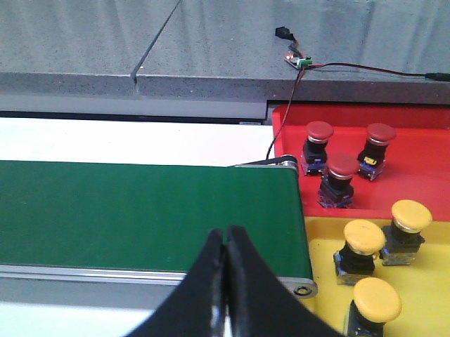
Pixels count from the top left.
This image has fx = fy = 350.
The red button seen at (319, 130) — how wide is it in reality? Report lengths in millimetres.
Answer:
35 mm
